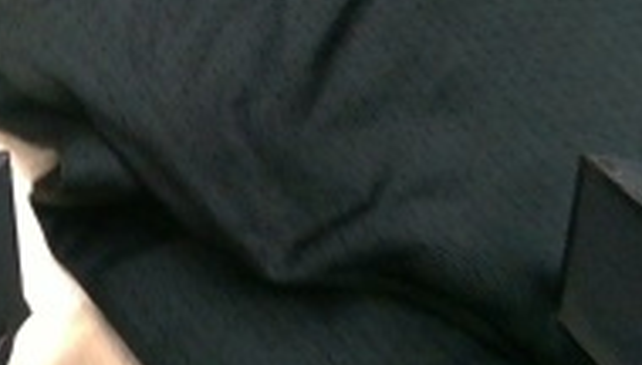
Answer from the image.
> Depth-wise, the cloth at column 461, row 8 or the spot at column 353, row 251: which comes first?
The spot at column 353, row 251.
> Please tell me whether the spot at column 636, row 86 or the spot at column 440, row 353 is farther from the camera.
The spot at column 636, row 86.
> The spot at column 633, row 59 or the spot at column 150, row 194: which one is farther away from the camera?
The spot at column 633, row 59.
> Between the cloth at column 461, row 8 and the spot at column 633, row 59, how far is it in cm?
3.1 cm.
> Camera distance of the spot at column 268, row 126 in cm?
11.8 cm.
> How far off is the spot at column 241, row 21 from whoever took this picture in cm?
12.9 cm.
